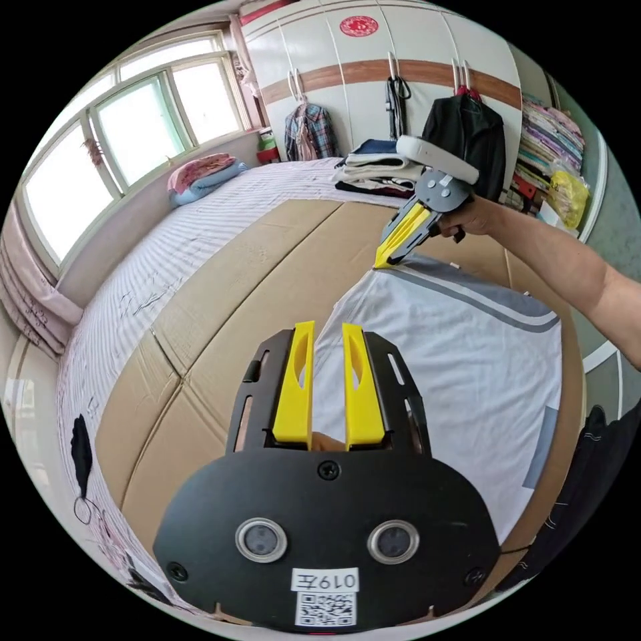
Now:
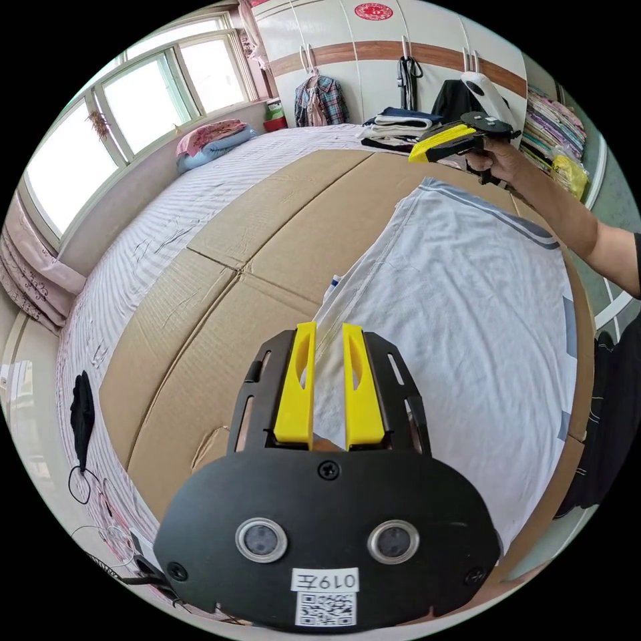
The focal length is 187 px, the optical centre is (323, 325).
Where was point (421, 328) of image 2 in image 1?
hidden
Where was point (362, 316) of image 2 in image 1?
hidden
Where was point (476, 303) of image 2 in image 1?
hidden
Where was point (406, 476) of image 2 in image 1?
on the gripper
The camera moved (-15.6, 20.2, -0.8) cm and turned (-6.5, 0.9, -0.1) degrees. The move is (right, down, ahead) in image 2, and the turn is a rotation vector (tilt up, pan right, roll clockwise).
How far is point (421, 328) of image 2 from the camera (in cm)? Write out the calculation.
Match in image 1: hidden, so can't triangulate
Estimated depth ≈ 25.0 cm
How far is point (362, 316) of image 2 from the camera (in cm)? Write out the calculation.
Match in image 1: hidden, so can't triangulate
Estimated depth ≈ 27.3 cm
